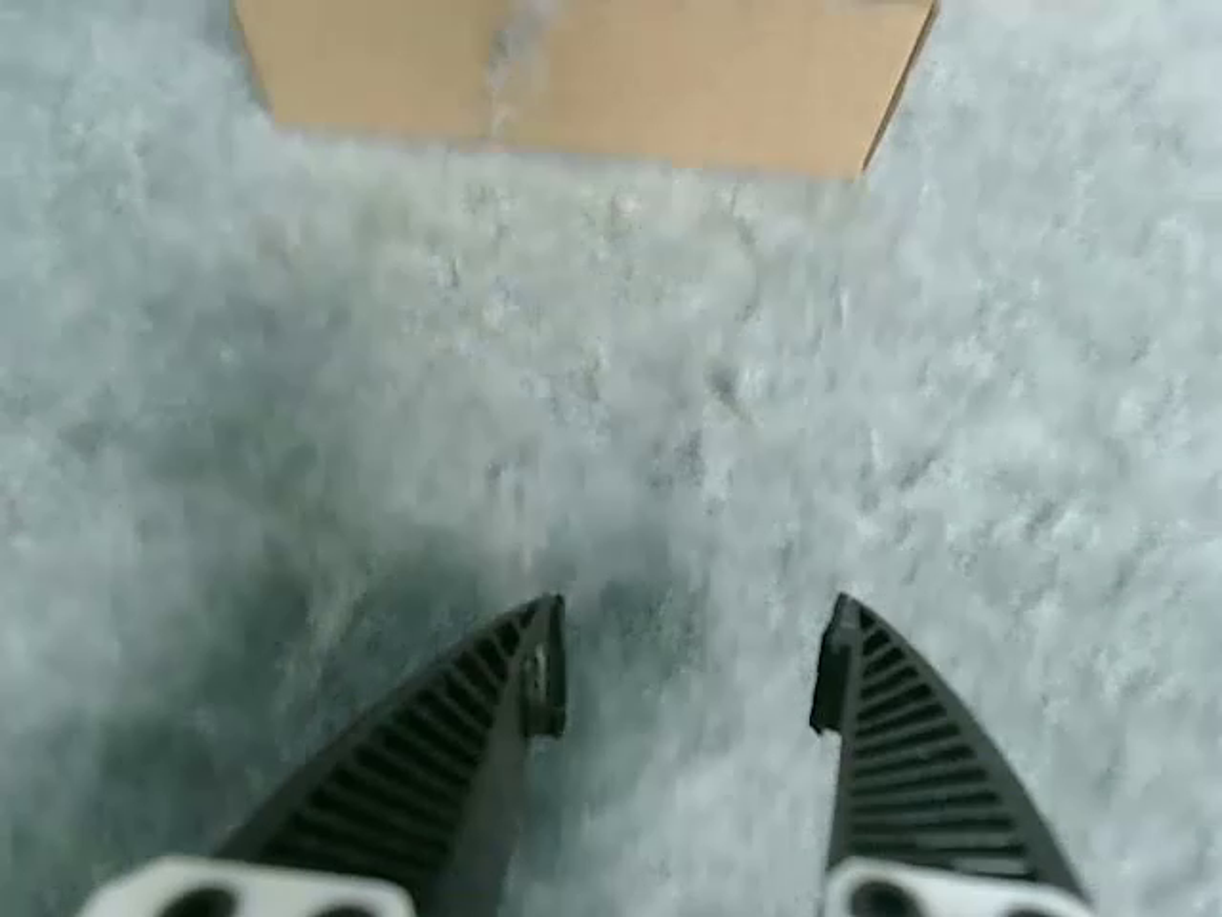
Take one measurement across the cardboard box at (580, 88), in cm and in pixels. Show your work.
True span: about 14.7 cm
Edge pixels: (264, 88), (900, 88)
Apparent span = 900 - 264 = 636 px
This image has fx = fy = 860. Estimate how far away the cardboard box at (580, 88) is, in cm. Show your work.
Distance from the camera = focal length * true span / apparent span = 860 * 14.7 / 636 = 19.9 cm
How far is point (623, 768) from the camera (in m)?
0.15
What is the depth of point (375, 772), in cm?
9.0
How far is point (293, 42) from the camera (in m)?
0.19
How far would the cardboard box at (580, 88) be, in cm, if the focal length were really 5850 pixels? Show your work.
Distance from the camera = focal length * true span / apparent span = 5850 * 14.7 / 636 = 135.2 cm
